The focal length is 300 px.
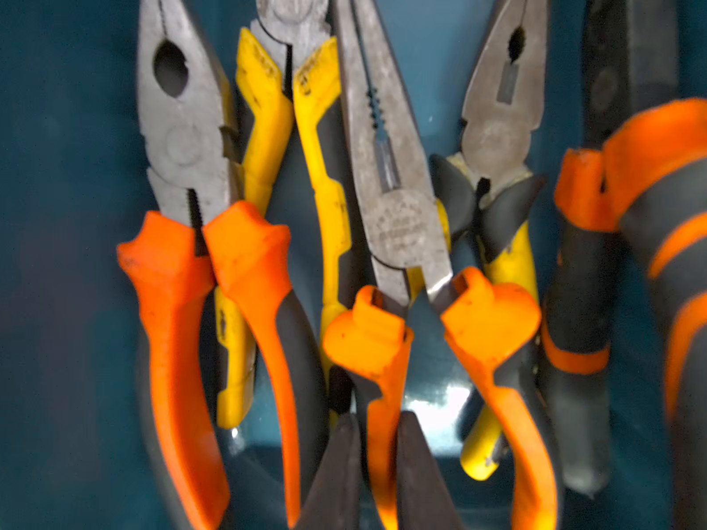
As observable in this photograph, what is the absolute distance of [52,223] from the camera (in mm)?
76

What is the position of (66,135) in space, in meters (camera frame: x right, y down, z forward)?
(-0.072, -0.030, 0.078)

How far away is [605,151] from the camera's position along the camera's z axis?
67 mm

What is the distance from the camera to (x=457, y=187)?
0.084 meters

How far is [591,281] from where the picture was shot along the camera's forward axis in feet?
0.260

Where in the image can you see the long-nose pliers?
[393,201]

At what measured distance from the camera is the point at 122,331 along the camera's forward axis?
0.305 feet

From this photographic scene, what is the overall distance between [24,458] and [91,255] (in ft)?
0.150

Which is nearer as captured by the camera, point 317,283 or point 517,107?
point 517,107

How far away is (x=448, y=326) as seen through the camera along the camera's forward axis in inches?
2.71

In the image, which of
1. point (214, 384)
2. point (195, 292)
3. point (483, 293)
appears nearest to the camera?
point (483, 293)

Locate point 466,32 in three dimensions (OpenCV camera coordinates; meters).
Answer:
(0.034, -0.065, 0.087)

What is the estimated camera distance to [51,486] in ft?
0.253

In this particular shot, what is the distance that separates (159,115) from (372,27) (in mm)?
58

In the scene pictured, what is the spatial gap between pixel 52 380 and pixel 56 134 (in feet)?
0.186

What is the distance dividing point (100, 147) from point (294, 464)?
0.100 metres

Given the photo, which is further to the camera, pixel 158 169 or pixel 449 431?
pixel 449 431

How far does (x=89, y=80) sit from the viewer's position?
83 mm
